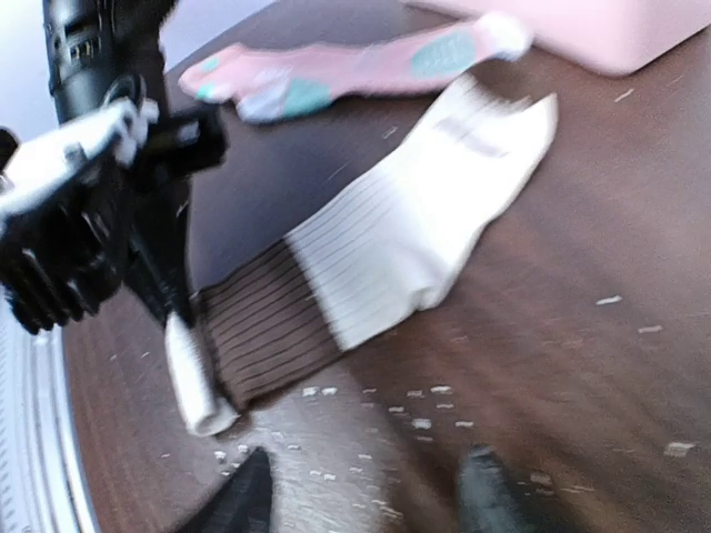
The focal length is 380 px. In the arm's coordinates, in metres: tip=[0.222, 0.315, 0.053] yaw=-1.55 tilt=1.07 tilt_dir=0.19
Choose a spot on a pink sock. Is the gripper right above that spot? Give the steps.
Pink sock: pixel (274, 86)
Where the gripper would land: (399, 474)
Error right in the image ≈ -0.080 m
Error up in the image ≈ 0.280 m
Image right, in the arm's axes = (cos(yaw), sin(yaw)) = (cos(-1.55), sin(-1.55)) = (0.021, -1.000)
Image up, in the arm's axes = (-sin(yaw), cos(yaw)) = (1.000, 0.021)
Move = error right · image right + error up · image up = -0.080 · (0.021, -1.000) + 0.280 · (1.000, 0.021) = (0.278, 0.086) m
Goal = tip + move = (0.222, 0.315) + (0.278, 0.086) = (0.500, 0.401) m
Length of the move = √(0.278² + 0.086²) = 0.291 m
Lined up (within 0.02 m)? 0.291 ≥ 0.02, so no
